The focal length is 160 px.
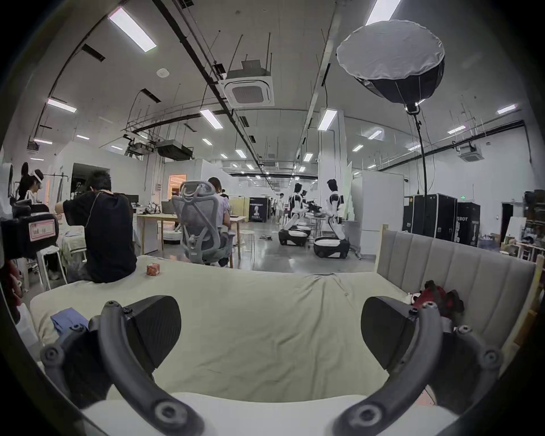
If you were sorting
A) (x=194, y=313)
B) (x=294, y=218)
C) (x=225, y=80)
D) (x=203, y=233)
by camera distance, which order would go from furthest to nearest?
(x=294, y=218) → (x=225, y=80) → (x=203, y=233) → (x=194, y=313)

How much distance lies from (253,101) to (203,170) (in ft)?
12.45

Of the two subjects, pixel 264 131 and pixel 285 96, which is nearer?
pixel 285 96

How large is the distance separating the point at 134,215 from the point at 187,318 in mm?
2387

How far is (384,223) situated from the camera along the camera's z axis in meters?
2.56

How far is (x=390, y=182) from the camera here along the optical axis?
8.120 ft

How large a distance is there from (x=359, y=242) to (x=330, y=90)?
4.12m

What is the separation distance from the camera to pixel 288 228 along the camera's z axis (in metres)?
3.61

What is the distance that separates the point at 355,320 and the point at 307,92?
5.20 m

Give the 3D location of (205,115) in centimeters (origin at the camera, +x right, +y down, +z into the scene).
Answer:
(-162.2, -250.4, 321.6)

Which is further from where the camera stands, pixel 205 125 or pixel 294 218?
pixel 205 125

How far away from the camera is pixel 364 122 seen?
4.71m

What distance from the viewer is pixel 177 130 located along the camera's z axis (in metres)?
5.01

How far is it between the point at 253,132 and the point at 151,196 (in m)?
4.76

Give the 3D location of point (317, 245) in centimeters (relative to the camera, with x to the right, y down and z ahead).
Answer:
(79.9, 47.2, 276.3)

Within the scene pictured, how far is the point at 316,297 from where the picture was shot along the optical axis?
758 mm

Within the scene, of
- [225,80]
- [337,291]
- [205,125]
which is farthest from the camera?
[205,125]

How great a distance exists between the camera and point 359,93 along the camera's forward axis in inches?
126.99

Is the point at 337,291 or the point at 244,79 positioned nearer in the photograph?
the point at 337,291

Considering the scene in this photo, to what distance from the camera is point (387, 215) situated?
253.3 centimetres

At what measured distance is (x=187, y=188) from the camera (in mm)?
1292

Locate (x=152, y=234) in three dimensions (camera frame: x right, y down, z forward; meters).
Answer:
(-1.990, 0.264, 2.206)

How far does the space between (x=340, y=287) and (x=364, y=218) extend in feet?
7.48
